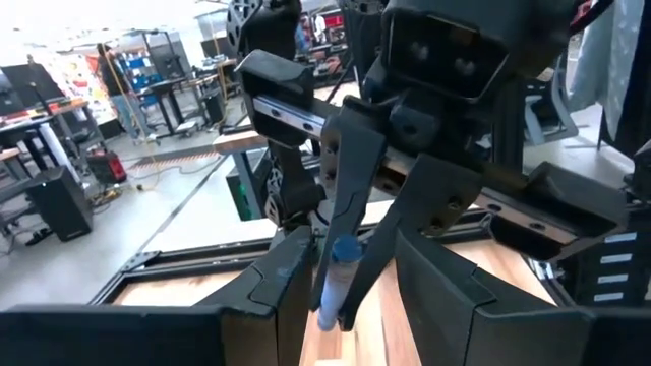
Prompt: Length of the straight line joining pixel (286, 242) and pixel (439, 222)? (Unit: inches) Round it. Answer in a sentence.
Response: The distance separating pixel (286, 242) and pixel (439, 222) is roughly 3 inches.

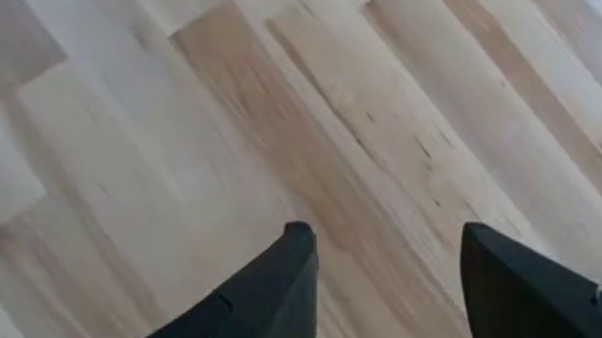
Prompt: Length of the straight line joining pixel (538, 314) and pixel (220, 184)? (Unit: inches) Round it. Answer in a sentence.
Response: The distance separating pixel (538, 314) and pixel (220, 184) is roughly 8 inches.

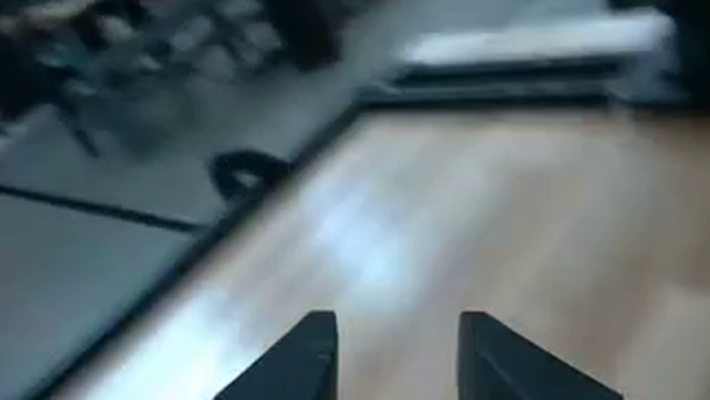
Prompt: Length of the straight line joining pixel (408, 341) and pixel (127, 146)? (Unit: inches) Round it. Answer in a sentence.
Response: The distance separating pixel (408, 341) and pixel (127, 146) is roughly 150 inches.

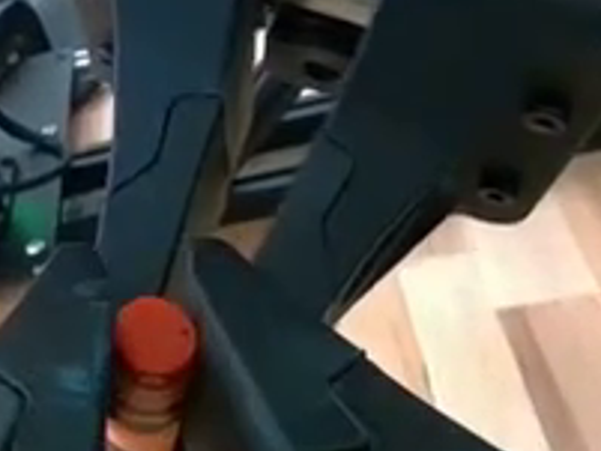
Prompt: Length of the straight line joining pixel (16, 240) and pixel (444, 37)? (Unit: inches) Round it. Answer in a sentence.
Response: The distance separating pixel (16, 240) and pixel (444, 37) is roughly 17 inches.

